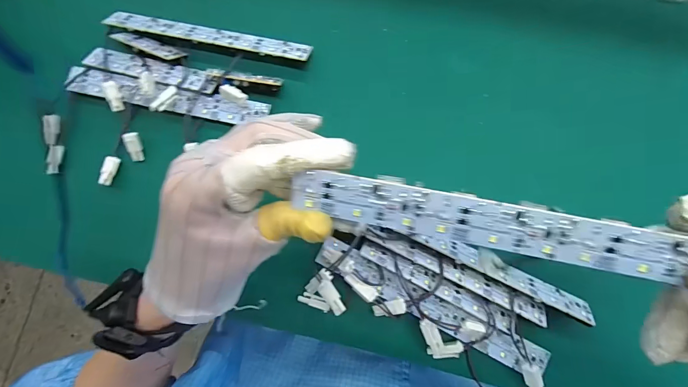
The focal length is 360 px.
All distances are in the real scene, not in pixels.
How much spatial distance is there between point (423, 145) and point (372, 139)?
0.052 m

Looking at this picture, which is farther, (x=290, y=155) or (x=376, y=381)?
(x=376, y=381)

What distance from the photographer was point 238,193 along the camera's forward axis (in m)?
0.167

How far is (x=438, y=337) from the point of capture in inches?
10.95

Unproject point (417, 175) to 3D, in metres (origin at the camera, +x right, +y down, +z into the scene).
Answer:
(0.075, -0.019, 0.373)

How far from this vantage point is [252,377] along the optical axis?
331 millimetres

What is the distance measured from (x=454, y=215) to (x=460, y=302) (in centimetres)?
14.2

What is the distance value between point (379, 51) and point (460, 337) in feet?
0.883

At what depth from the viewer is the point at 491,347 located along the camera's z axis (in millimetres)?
285

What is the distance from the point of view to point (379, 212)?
0.569 ft

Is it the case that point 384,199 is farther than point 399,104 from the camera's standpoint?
No

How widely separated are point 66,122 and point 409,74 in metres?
0.332

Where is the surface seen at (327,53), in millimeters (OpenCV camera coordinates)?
(-16, -136, 347)

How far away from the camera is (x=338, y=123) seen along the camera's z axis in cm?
35.7

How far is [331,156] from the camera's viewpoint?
0.538 ft

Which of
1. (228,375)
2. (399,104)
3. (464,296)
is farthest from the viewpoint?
(399,104)

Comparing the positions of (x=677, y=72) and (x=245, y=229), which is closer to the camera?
(x=245, y=229)

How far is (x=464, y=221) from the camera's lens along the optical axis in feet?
0.554

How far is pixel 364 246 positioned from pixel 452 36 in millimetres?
222

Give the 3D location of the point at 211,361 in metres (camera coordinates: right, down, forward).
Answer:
(-0.111, 0.141, 0.304)

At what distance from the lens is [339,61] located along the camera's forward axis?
1.152 feet

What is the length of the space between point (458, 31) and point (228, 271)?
0.306 m

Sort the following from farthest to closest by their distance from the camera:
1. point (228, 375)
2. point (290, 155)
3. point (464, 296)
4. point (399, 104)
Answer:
point (399, 104) → point (228, 375) → point (464, 296) → point (290, 155)
